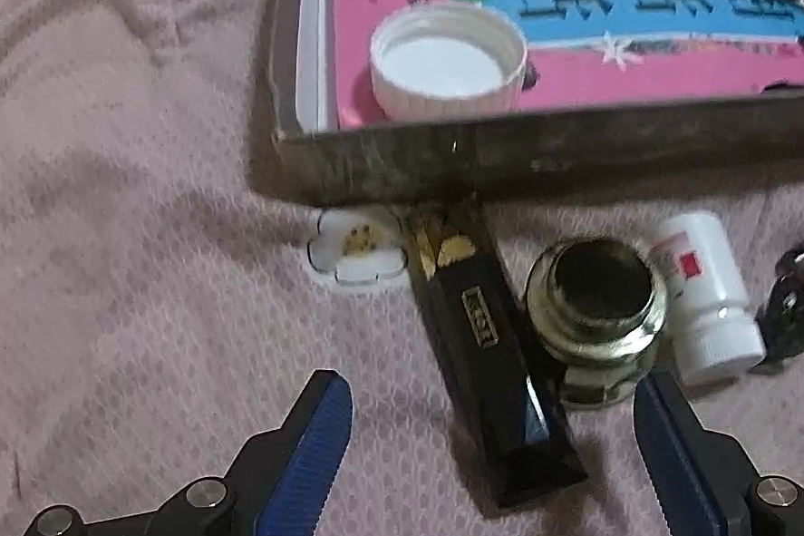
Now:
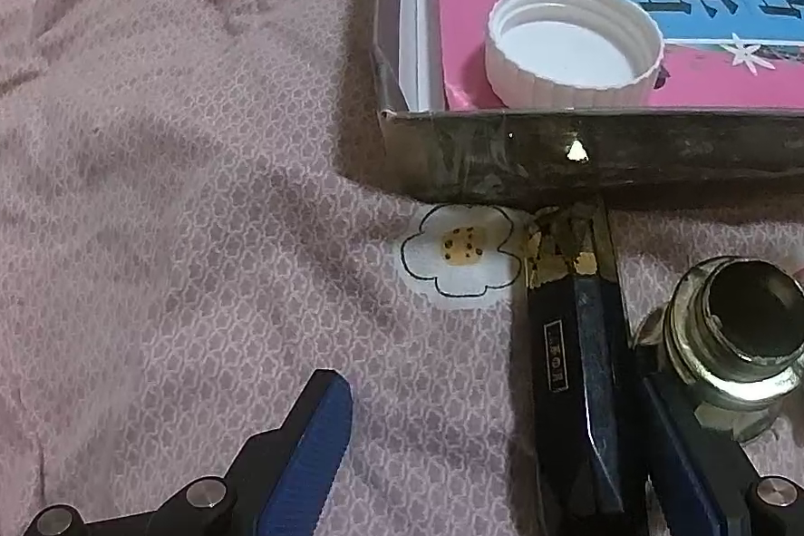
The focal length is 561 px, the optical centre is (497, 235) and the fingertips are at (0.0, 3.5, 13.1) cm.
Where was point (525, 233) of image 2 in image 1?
[409, 226]
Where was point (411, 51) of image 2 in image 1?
[309, 74]
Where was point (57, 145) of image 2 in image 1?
[9, 179]
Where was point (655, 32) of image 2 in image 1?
[521, 41]
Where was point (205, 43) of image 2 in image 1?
[133, 78]
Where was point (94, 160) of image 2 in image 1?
[43, 189]
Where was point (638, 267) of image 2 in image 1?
[513, 249]
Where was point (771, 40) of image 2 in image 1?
[643, 35]
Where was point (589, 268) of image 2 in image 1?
[465, 253]
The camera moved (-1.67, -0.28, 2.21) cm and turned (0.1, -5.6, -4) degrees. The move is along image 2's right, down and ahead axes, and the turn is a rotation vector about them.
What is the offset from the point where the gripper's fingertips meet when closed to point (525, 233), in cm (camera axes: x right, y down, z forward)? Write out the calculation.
Same point in image 1: (409, 226)
Lens distortion: small
Corrected for the turn = (409, 226) rotated by (-0.1, 5.6, 4) degrees = (465, 223)
Parallax in x = 465 − 525 = -60 px
Pixels from centre = 465 − 497 = -32 px
Depth = (focal length × move right − pixels from centre × move ahead) ÷ parallax = (561 × (-1.67) − (-32) × 2.21) ÷ (-60) = (-936.87 − (-70.72)) ÷ (-60) = -866.15 ÷ (-60) = 14.4 cm
Right of the camera = (x − centre x) × depth ÷ focal length = (525 − 497) × 14.4 ÷ 561 = 0.7 cm
Down from the camera = (y − centre y) × depth ÷ focal length = (233 − 235) × 14.4 ÷ 561 = -0.1 cm
From the fingertips = (right, down, depth) − fingertips = (0.7, -0.1, 14.4) − (0.0, 3.5, 13.1) = (0.7, -3.6, 1.3) cm
Is that point where the fingertips would close? no
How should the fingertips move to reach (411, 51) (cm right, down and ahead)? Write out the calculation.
Same point in image 1: (309, 74)
Lens distortion: too large to triangulate
Estimated depth ≈ 15.8 cm
Right of the camera ≈ -2.6 cm
Down from the camera ≈ -5.4 cm
From the fingertips = (right, down, depth) − fingertips = (-2.6, -5.4, 15.8) − (0.0, 3.5, 13.1) = (-2.6, -8.9, 2.7) cm
Is that point where the fingertips would close? no
